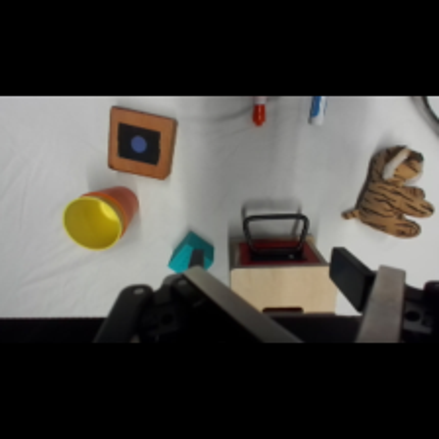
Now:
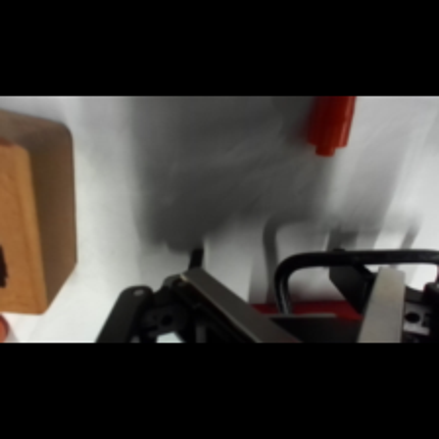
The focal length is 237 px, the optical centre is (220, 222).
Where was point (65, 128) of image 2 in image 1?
[176, 120]
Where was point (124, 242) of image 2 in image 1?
[189, 163]
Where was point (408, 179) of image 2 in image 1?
[293, 136]
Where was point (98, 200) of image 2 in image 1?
[182, 146]
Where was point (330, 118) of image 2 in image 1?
[256, 113]
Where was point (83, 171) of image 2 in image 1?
[179, 135]
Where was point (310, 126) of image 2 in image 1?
[252, 117]
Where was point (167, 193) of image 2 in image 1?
[206, 142]
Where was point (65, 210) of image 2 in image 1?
[173, 147]
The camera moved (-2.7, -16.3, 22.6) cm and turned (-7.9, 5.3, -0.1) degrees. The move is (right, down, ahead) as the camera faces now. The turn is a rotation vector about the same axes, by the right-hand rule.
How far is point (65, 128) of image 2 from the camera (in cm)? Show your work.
Same point in image 1: (176, 120)
Lens distortion: small
With the camera's turn undone = (176, 120) rotated by (7.9, -5.3, 0.1) degrees = (149, 75)
Disparity in x = 149 - 65 = 84 px
Pixels from centre = 149 - 220 = -71 px
Depth = (focal length * move right - pixels from centre * move ahead) / disparity = (237 * (-2.7) - (-71) * 22.6) / 84 = (-639.9 - (-1604.6)) / 84 = 964.7 / 84 = 11.5 cm
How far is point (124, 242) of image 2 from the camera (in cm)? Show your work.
Same point in image 1: (189, 163)
Lens distortion: small
With the camera's turn undone = (189, 163) rotated by (7.9, -5.3, 0.1) degrees = (164, 125)
Disparity in y = 125 - 242 = -117 px
Pixels from centre = 125 - 222 = -97 px
Depth = (focal length * move down - pixels from centre * move ahead) / disparity = (237 * (-16.3) - (-97) * 22.6) / (-117) = (-3863.1 - (-2192.2)) / (-117) = -1670.9 / (-117) = 14.3 cm
